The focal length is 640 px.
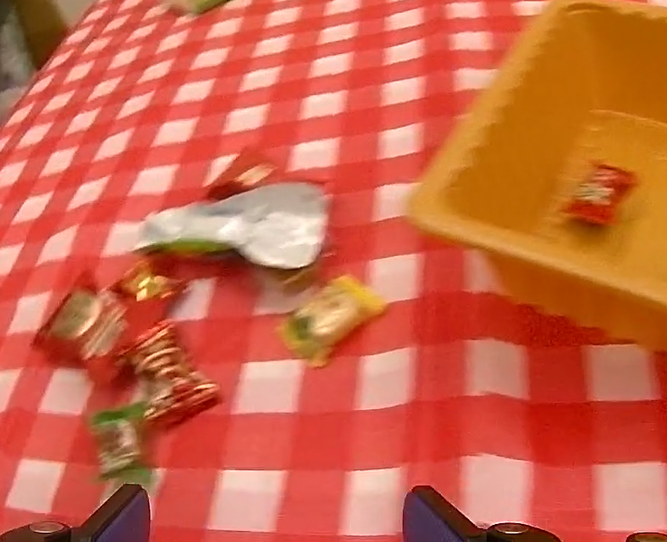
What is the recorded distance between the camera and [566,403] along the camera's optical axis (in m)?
0.240

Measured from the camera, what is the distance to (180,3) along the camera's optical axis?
62.0cm

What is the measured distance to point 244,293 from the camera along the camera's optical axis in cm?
32.6

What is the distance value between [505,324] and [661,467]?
0.092 m

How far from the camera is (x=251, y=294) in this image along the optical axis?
32.3 centimetres

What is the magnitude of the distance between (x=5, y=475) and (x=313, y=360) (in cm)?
16.9

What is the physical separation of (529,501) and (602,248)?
13.2 centimetres

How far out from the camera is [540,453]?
228 millimetres

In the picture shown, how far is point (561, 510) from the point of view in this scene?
0.694 feet

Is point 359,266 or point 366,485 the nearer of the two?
point 366,485

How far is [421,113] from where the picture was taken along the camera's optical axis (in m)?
0.390

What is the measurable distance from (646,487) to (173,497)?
193mm

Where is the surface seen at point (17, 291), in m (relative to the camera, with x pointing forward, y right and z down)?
(0.381, -0.205, 0.010)

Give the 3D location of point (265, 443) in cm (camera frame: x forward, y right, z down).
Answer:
(26.3, -2.9, 7.3)

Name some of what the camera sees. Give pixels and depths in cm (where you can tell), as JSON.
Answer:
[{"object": "yellow-green candy", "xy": [331, 317], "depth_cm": 28.6}, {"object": "orange tray", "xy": [499, 231]}, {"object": "small green candy", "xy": [118, 442], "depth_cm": 26.5}, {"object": "red candy", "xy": [597, 192], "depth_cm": 28.9}, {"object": "red packet", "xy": [83, 324], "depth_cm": 30.0}, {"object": "silver pouch", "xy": [247, 224], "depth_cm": 32.1}]

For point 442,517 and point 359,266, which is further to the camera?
point 359,266

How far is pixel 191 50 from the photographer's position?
55.2 centimetres

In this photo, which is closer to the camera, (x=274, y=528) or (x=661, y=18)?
(x=274, y=528)
